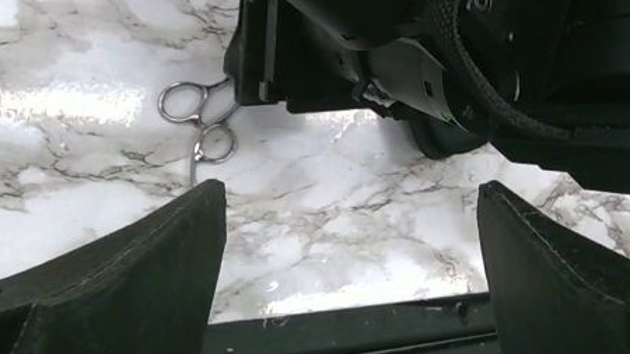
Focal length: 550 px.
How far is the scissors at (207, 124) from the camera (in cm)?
34.4
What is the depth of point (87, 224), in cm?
30.8
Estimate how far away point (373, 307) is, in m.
0.38
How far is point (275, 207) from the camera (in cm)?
35.5
